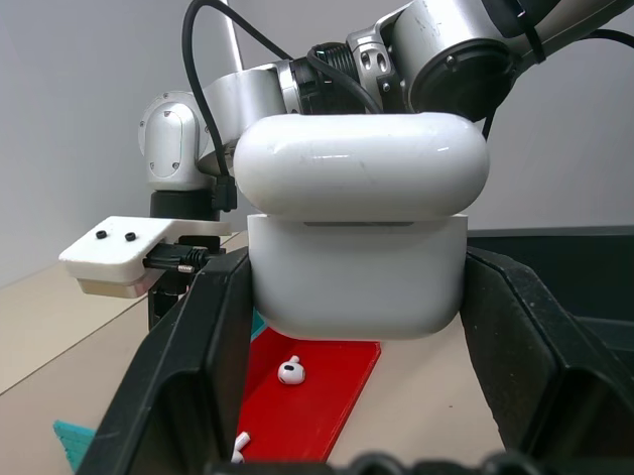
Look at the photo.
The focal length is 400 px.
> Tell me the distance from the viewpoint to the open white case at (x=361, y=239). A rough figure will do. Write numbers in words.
eighty-seven millimetres
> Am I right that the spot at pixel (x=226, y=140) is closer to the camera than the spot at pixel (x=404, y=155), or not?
no
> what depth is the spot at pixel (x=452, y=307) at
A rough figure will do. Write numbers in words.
eighty-seven millimetres
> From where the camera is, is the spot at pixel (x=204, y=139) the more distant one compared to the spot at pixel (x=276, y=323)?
yes
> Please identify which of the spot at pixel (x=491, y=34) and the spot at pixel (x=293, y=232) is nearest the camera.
the spot at pixel (x=293, y=232)
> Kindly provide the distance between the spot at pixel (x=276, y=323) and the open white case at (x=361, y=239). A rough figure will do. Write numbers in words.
twenty-eight millimetres
